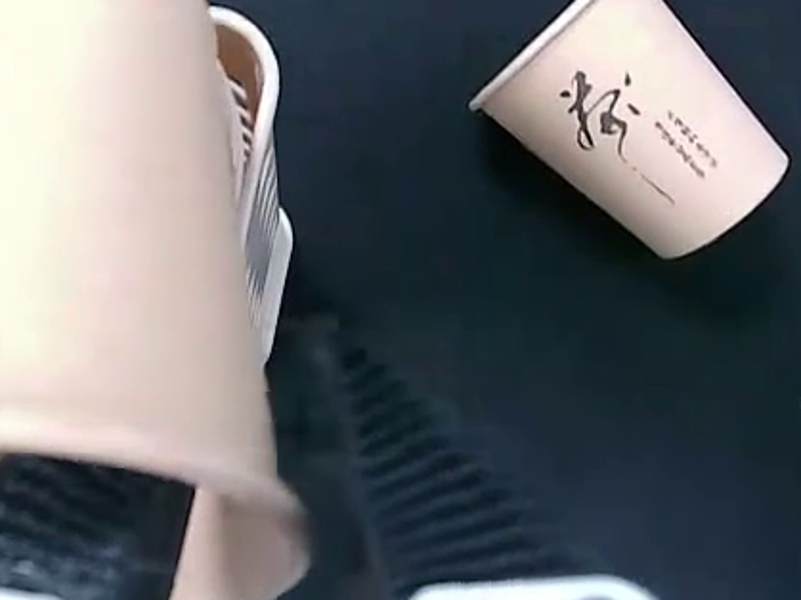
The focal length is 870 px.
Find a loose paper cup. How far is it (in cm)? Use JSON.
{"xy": [643, 132], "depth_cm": 26.1}
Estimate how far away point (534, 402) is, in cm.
30.6
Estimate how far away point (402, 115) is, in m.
0.326
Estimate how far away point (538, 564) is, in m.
0.085
